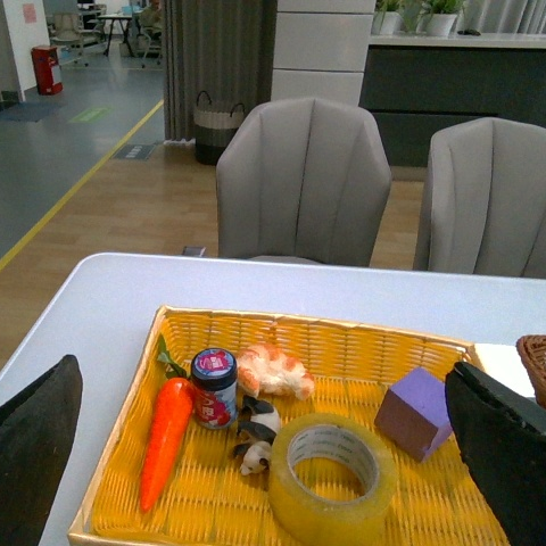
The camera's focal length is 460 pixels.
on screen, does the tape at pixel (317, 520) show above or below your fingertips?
The tape at pixel (317, 520) appears below the fingertips in the image.

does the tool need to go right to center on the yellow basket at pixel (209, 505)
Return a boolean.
false

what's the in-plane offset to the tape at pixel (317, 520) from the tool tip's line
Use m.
0.072 metres to the right and 0.281 metres down, then it's aligned.

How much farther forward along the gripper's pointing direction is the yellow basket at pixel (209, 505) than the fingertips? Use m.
Estimated 0.178 metres.

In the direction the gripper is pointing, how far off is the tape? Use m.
Approximately 0.140 metres.

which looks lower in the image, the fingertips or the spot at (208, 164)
The fingertips are lower in the image.

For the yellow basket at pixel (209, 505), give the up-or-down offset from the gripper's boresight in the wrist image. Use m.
About 0.318 metres down.

